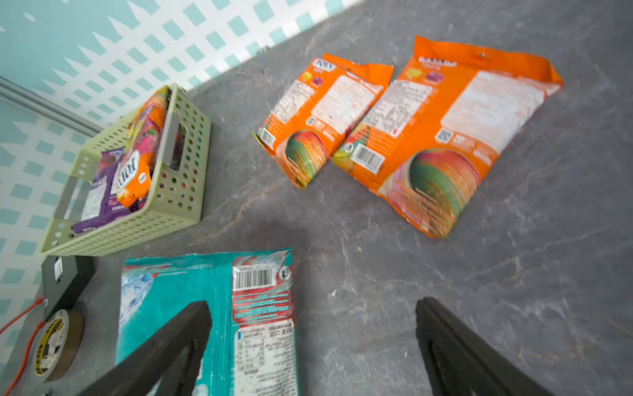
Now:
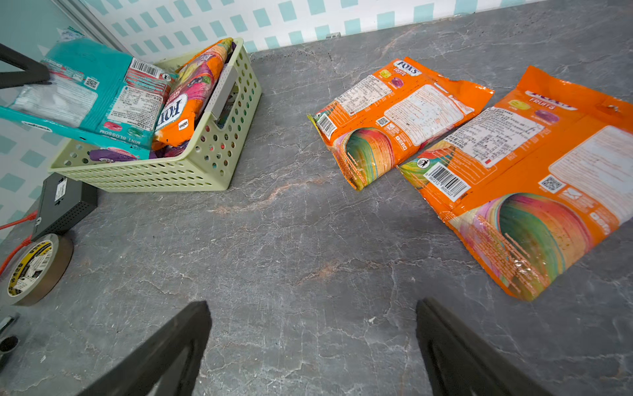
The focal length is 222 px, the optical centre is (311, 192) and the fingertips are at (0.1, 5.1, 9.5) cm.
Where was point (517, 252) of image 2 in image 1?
[427, 201]
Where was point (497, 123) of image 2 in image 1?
[399, 94]
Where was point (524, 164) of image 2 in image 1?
[422, 125]
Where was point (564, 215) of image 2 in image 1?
[455, 159]
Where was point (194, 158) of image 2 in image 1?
[157, 205]
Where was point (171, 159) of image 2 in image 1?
[138, 212]
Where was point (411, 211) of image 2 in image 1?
[349, 192]
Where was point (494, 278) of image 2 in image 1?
[418, 227]
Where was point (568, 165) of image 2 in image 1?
[454, 115]
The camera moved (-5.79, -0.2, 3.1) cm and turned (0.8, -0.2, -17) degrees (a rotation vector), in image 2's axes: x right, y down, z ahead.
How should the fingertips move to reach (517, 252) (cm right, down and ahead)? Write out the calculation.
In image 1: (427, 201)
Lens distortion: small
Corrected for the turn = (427, 201) rotated by (-0.8, 0.2, 17) degrees = (420, 238)
Disparity in x = 420 - 517 = -97 px
Pixels from centre = 420 - 311 = 109 px
Depth = (focal length · move right - pixels from centre · move ahead) / disparity = (222 · (-5.79) - 109 · 3.1) / (-97) = (-1285.38 - 337.9) / (-97) = -1623.28 / (-97) = 16.7 cm
Right of the camera ≈ 15.5 cm
Down from the camera ≈ 4.3 cm
Offset = (right, down, depth) - fingertips = (15.5, 4.3, 16.7) - (0.1, 5.1, 9.5) = (15.4, -0.8, 7.2) cm
Between the fingers? no
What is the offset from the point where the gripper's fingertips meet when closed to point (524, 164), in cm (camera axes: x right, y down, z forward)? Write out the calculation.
In image 1: (422, 125)
Lens distortion: small
Corrected for the turn = (422, 125) rotated by (-0.8, 0.2, 17) degrees = (437, 164)
Disparity in x = 437 - 524 = -87 px
Pixels from centre = 437 - 311 = 126 px
Depth = (focal length · move right - pixels from centre · move ahead) / disparity = (222 · (-5.79) - 126 · 3.1) / (-87) = (-1285.38 - 390.6) / (-87) = -1675.98 / (-87) = 19.3 cm
Right of the camera ≈ 18.6 cm
Down from the camera ≈ -2.2 cm
Offset = (right, down, depth) - fingertips = (18.6, -2.2, 19.3) - (0.1, 5.1, 9.5) = (18.5, -7.3, 9.8) cm
Between the fingers? no
